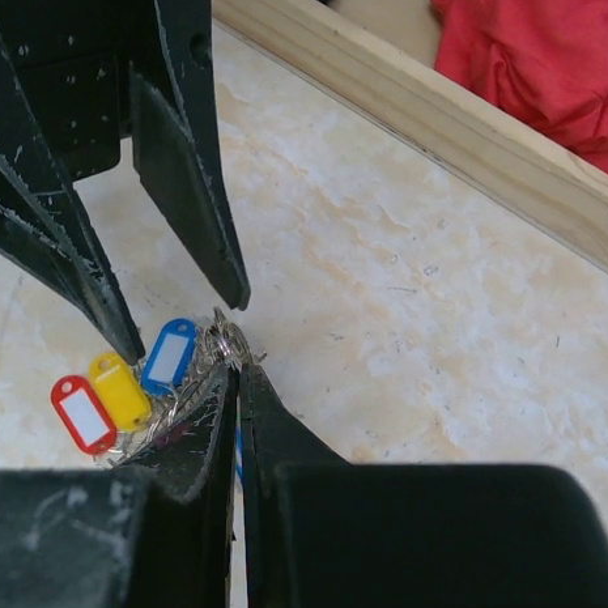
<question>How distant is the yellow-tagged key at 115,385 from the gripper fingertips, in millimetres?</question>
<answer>156</answer>
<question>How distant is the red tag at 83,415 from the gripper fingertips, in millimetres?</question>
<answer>165</answer>
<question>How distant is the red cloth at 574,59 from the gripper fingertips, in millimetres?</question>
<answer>316</answer>
